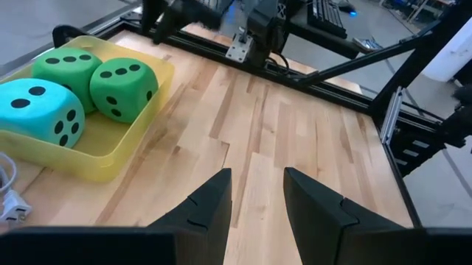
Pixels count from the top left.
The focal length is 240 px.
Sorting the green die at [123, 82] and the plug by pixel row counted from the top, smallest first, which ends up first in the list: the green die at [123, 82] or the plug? the green die
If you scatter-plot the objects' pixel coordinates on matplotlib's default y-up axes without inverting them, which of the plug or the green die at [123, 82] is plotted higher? the plug
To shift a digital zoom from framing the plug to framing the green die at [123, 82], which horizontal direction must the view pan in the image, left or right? right
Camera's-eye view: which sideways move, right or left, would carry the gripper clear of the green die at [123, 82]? right
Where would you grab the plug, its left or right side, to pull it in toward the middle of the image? right
